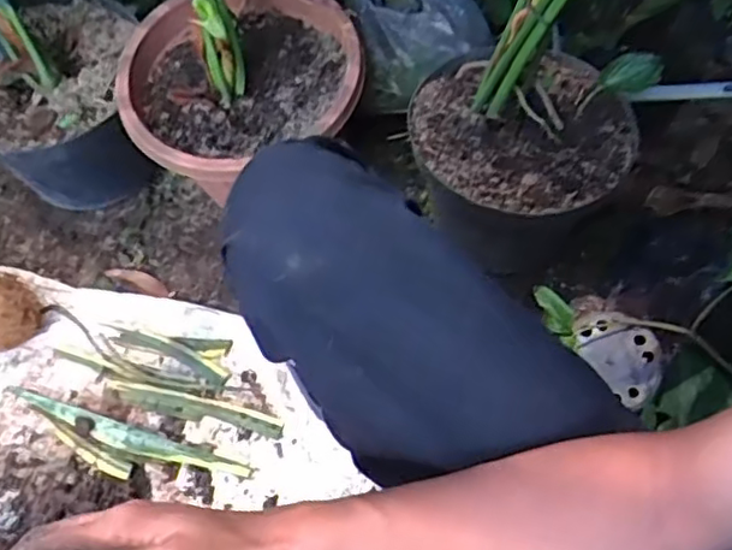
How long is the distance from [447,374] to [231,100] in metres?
0.574

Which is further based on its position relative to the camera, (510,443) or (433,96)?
(433,96)

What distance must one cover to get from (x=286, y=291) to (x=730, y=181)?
89.5 centimetres

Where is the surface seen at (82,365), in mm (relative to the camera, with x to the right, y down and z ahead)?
(-361, 115, 929)

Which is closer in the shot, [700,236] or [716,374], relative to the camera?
[716,374]

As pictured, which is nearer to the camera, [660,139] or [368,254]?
[368,254]

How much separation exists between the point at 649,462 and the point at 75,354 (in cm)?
75.8

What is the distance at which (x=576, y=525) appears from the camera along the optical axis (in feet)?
1.321

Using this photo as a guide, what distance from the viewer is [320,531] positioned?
37.7cm

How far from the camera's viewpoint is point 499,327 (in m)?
0.426

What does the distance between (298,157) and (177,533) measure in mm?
215

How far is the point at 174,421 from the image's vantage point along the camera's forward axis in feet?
2.882

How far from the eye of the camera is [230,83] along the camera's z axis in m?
0.859

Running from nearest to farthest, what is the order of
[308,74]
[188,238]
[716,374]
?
[716,374] < [308,74] < [188,238]

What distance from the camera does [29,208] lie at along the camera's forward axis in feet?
3.489

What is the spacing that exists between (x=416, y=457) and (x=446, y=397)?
0.162 ft

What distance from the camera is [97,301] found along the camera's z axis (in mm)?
977

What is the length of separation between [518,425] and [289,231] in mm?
182

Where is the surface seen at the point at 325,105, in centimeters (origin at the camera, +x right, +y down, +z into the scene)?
(-4.8, -20.2, 85.5)

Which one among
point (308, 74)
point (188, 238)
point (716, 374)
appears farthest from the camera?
point (188, 238)

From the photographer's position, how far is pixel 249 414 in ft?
2.872

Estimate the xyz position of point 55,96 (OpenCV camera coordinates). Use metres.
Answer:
(-0.393, -0.226, 0.927)

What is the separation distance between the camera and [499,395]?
42.7cm
